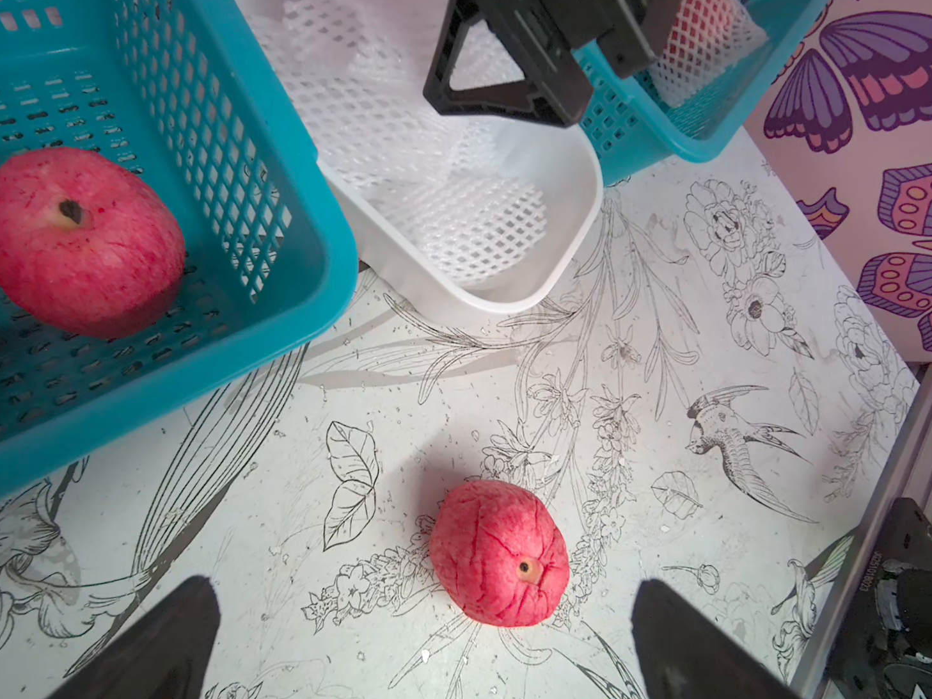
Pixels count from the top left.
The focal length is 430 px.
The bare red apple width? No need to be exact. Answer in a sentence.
A gripper closing on the bare red apple needs an opening of about 73 mm.
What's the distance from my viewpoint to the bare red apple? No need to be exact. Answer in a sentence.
The camera is separated from the bare red apple by 205 mm.
